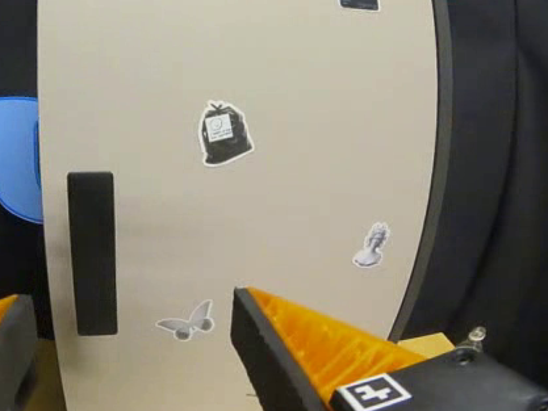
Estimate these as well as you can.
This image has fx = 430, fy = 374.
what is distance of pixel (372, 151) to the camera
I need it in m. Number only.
0.351
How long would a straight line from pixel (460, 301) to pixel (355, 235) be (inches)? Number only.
38.4
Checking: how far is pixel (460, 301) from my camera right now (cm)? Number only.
115.5
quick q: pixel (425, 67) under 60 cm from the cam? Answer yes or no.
Yes
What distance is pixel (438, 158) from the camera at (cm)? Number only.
39.2
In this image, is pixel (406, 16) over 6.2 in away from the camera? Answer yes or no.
Yes
